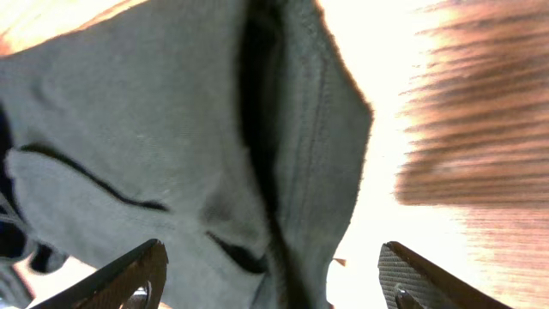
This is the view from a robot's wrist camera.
Operator: Say whether the surface at (187, 233) sits closer to the lens than the surface at (545, 127) does.
Robot: Nope
Operator: What distance separates the surface at (117, 39) from the camera? No need to be exact.
Robot: 0.11 metres
Operator: How far from the camera would you say the surface at (313, 76) is? No need to be exact.
Robot: 0.10 metres
Operator: Please estimate how far the surface at (313, 76) lies from the surface at (416, 105). No need to be exact.
Robot: 0.04 metres
Operator: What is the distance between the camera and the surface at (416, 105)? No need to be exact.
Robot: 0.09 metres
Operator: Tell me the distance from the viewpoint to the surface at (359, 172). No need to be exact.
Robot: 0.11 metres
Operator: Estimate how far from the lens the surface at (534, 198) is. No need to be exact.
Robot: 0.09 metres
